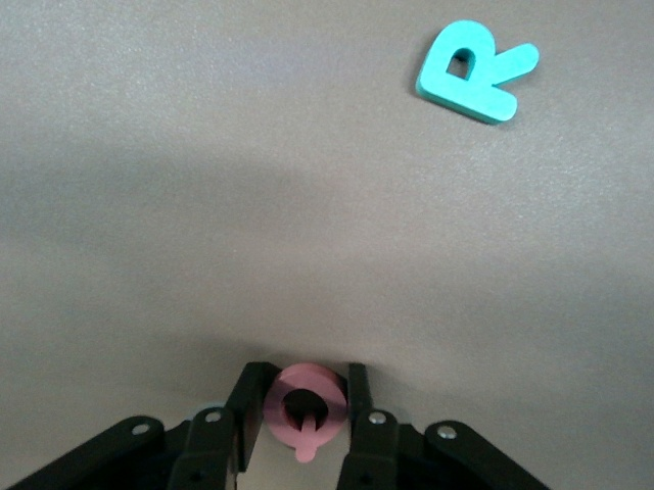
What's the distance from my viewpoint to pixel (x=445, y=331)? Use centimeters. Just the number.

15.1

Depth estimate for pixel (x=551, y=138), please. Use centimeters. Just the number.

13.8

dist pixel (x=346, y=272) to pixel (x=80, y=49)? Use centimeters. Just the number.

12.1

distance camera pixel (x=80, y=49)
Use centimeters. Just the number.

13.6

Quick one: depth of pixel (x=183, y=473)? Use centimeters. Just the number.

8.6

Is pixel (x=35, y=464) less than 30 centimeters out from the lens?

Yes.

